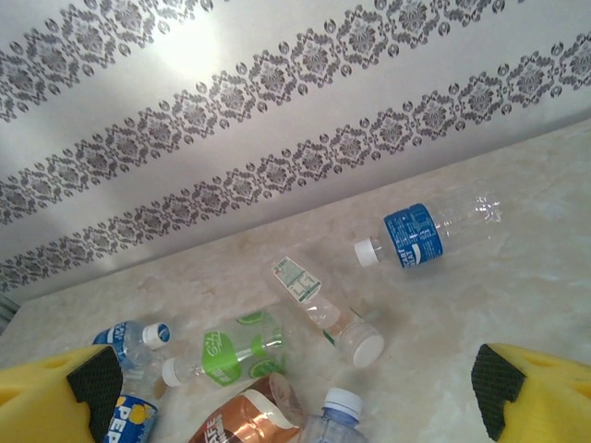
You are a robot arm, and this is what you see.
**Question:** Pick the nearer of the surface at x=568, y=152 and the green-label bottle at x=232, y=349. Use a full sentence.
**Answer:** Comparing how far the surface at x=568, y=152 and the green-label bottle at x=232, y=349 are from the camera, the nearer is the green-label bottle at x=232, y=349.

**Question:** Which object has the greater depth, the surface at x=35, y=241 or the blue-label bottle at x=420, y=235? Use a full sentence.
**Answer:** Of the surface at x=35, y=241 and the blue-label bottle at x=420, y=235, the more remote from the camera is the surface at x=35, y=241.

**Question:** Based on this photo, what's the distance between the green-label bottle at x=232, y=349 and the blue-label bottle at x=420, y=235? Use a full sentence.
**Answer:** The direct distance between the green-label bottle at x=232, y=349 and the blue-label bottle at x=420, y=235 works out to 22.7 cm.

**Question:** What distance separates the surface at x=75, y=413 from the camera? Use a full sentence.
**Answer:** The distance between the camera and the surface at x=75, y=413 comes out to 7.6 cm.

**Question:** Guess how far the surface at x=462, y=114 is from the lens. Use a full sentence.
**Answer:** From the viewpoint of this photo, the surface at x=462, y=114 is 48.6 cm away.

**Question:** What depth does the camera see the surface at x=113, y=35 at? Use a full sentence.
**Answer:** Relative to the camera, the surface at x=113, y=35 sits at a depth of 43.0 cm.

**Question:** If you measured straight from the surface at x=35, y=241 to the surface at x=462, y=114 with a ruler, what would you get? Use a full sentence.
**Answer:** From the surface at x=35, y=241 to the surface at x=462, y=114 it is 74.9 cm.

